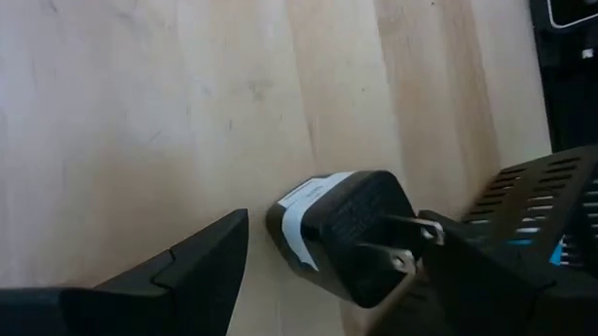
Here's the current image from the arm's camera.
> Am I right that the black plug adapter @ [347, 233] is closer to the camera than the spot at [278, 139], or not?
Yes
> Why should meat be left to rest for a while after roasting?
Resting lets the juices settle back through the meat, so it stays moist when it is sliced.
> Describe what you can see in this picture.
A black plug adapter with metal prongs and a pale label sits on a light wooden surface between the black fingers of a gripper.
> Tell me which of the spot at [502, 326] and the spot at [269, 282] sits nearer to the lens.
spot at [502, 326]
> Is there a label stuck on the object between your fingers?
Yes, there is a label on it.
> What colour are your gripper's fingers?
Black.
> Depth reading at the spot at [45, 49]? Answer in inches. Roughly is fine.
4
> How far away does the point @ [426, 232] sit from the point where this was shot? Answer in inches. Roughly is fine.
4
